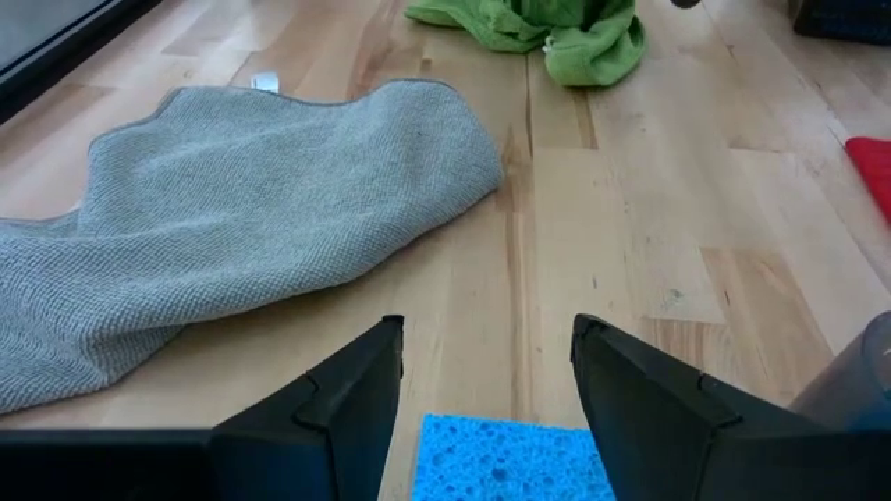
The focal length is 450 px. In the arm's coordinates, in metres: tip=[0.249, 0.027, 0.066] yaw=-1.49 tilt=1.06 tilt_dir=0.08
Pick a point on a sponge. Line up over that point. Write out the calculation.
Sponge: pixel (508, 457)
Where the gripper would land: (477, 434)
Gap right in the picture ≈ 0.011 m
Gap up in the picture ≈ -0.008 m
Picture right, in the arm's axes = (cos(yaw), sin(yaw)) = (cos(-1.49), sin(-1.49)) = (0.081, -0.997)
Picture up, in the arm's axes = (-sin(yaw), cos(yaw)) = (0.997, 0.081)
Move = gap right * picture right + gap up * picture up = 0.011 * (0.081, -0.997) + (-0.008) * (0.997, 0.081) = (-0.007, -0.012) m
Target = tip + move = (0.249, 0.027) + (-0.007, -0.012) = (0.242, 0.015) m
Length of the move = sqrt((-0.007)^2 + (-0.012)^2) = 0.014 m
Lined up before the move (within 0.02 m)? 0.014 < 0.02, so yes
